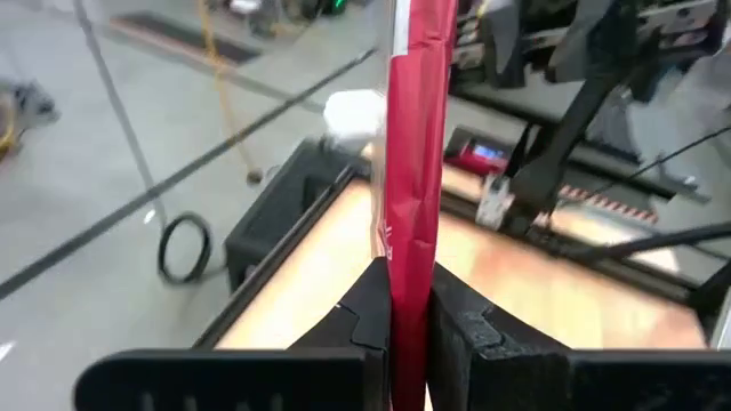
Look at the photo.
<question>Tell me the distance from the camera to point [593, 223]. Report lengths in cm. Format: JSON</question>
<answer>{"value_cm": 85.3}</answer>
<question>How long would a straight line from point [127, 311] to point [456, 315] be in cm? Format: JSON</question>
<answer>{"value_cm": 164.2}</answer>
<question>Tell me which of point [647, 133] and point [456, 315] is more distant from the lens. Format: JSON</question>
<answer>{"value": "point [647, 133]"}</answer>
<question>How far into the scene is point [498, 50], counting from the camera in cm? Format: JSON</question>
<answer>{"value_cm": 25.7}</answer>
<question>Can you tell me whether point [513, 297] or point [127, 311] is closer to the camera? Format: JSON</question>
<answer>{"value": "point [513, 297]"}</answer>
<question>Taking 700 centimeters as the threshold, is point [135, 43] beyond it from the camera? Format: JSON</question>
<answer>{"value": false}</answer>
<question>Straight-line distance, point [593, 223] to point [498, 50] in cm? Format: JSON</question>
<answer>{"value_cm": 75.0}</answer>
